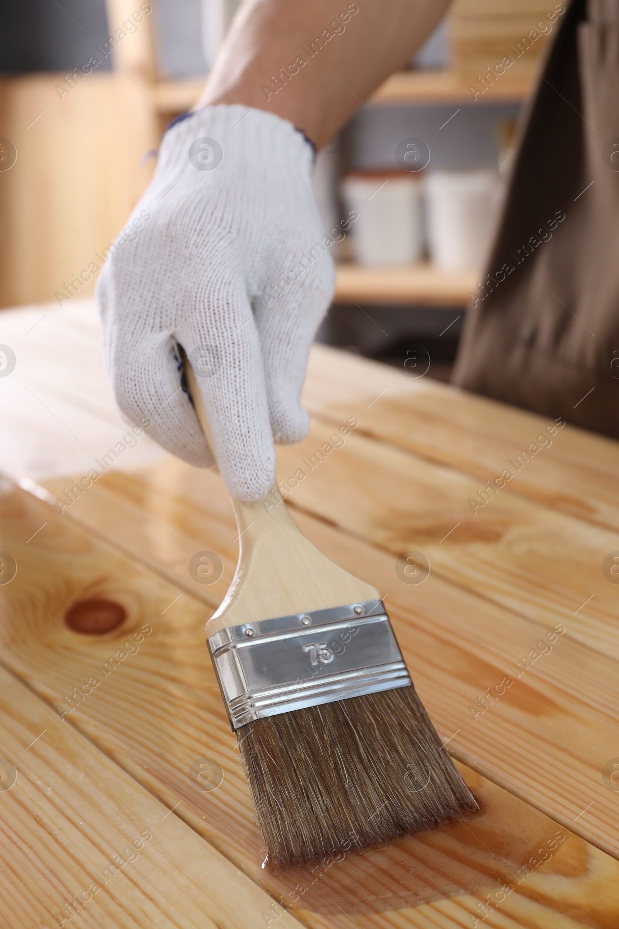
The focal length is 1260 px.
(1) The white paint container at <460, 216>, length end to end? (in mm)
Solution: 101 millimetres
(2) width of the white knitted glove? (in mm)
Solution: 102 millimetres
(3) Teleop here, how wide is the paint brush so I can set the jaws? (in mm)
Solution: 70 millimetres
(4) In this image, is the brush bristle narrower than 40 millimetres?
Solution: no
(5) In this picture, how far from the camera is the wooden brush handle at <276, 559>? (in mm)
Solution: 511 millimetres
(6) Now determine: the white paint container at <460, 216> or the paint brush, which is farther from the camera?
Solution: the white paint container
